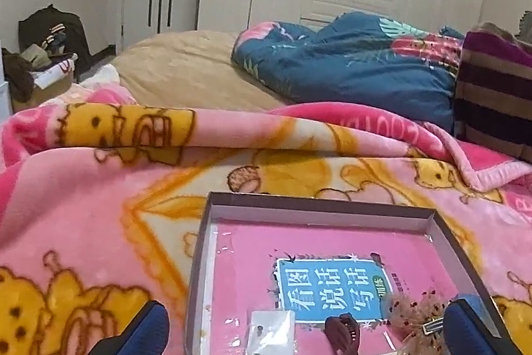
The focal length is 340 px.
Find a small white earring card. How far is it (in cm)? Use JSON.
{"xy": [271, 344], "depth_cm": 27.0}
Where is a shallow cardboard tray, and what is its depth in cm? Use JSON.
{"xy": [216, 214], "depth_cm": 39.6}
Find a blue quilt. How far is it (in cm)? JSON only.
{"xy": [347, 66], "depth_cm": 68.4}
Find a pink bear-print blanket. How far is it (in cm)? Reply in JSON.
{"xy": [46, 257], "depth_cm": 29.0}
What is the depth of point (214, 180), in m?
0.46
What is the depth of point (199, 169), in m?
0.47
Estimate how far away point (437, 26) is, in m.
2.43
